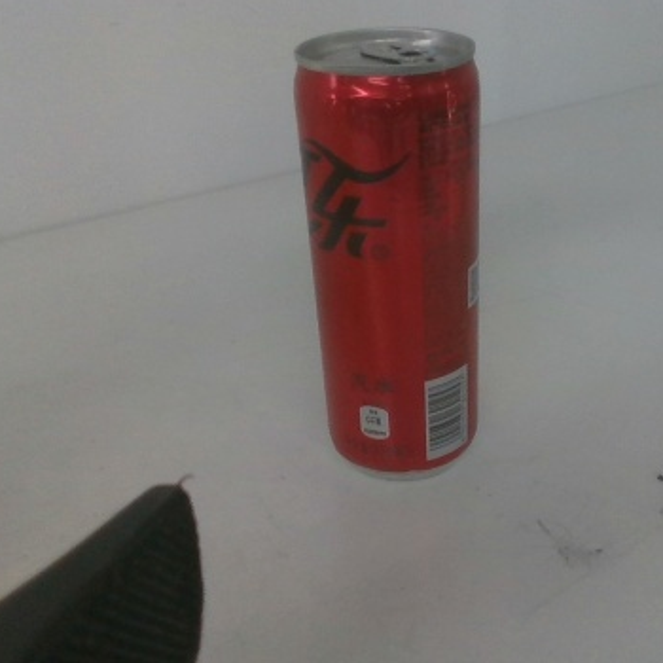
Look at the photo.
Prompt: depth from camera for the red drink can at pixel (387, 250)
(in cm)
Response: 26.3 cm.

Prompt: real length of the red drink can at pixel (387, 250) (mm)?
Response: Around 154 mm long.

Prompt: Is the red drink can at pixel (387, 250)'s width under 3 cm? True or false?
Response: false

